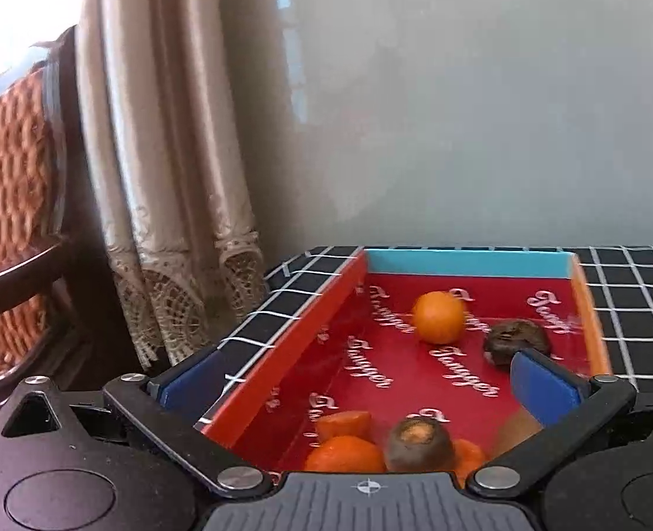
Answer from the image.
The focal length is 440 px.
depth offset point (427, 280) relative to point (575, 311) - 6.7 centimetres
depth reading for the red-lined box at (311, 328) - 27.6 centimetres
camera range to point (96, 263) - 58.9 centimetres
distance between point (575, 311) and point (117, 32) - 56.2 centimetres
